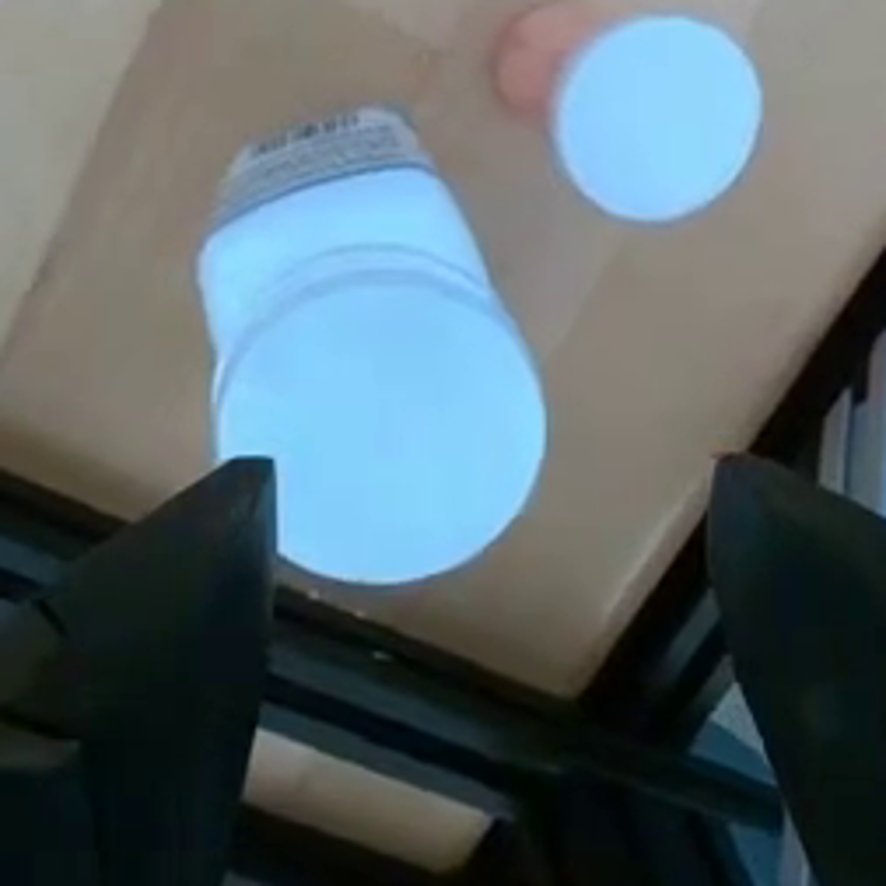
[request] If the white cap near (656,106) were pulled directly toward the white bottle near (376,362), would it move to the left or right in the image?
[reply] Left.
[request] If a laser pointer held at the white bottle near (376,362) put its dot on the white cap near (656,106), in which direction across the image was it shining, left or right?
[reply] Right.
